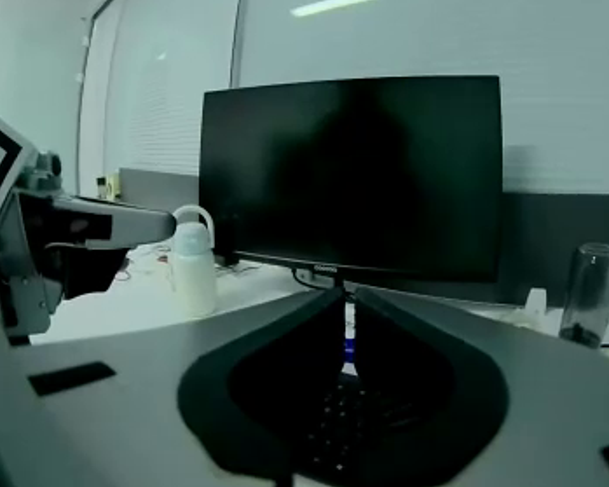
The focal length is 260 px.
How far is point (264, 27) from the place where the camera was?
0.661m

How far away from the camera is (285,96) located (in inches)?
18.03

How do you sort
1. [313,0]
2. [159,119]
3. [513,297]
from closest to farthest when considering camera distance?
1. [513,297]
2. [313,0]
3. [159,119]

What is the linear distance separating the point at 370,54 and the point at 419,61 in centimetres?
12.8

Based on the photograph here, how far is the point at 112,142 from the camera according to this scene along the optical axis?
4.783 feet

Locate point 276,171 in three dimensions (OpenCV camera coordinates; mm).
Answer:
(-57, -136, 502)

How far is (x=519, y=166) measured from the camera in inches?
16.57

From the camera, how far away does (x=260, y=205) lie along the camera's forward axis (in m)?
0.533

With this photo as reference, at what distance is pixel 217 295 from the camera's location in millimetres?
585

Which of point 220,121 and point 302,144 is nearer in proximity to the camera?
point 302,144

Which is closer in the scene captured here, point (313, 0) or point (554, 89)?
point (554, 89)

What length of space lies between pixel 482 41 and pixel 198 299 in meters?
0.816

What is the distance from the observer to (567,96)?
1.025ft

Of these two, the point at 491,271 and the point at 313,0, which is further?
the point at 313,0

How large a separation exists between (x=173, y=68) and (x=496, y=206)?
50.77 inches

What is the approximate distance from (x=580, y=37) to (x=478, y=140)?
0.375 meters

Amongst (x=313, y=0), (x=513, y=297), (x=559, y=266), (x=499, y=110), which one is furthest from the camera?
(x=313, y=0)

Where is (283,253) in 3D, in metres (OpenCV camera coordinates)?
(-0.041, 0.021, 0.539)

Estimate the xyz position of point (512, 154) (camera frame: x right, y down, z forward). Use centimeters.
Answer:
(43.1, -16.2, 42.1)

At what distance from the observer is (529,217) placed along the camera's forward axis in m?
0.394

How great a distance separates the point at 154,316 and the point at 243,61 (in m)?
0.773

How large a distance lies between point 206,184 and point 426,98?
0.489 metres

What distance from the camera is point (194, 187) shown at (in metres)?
0.887
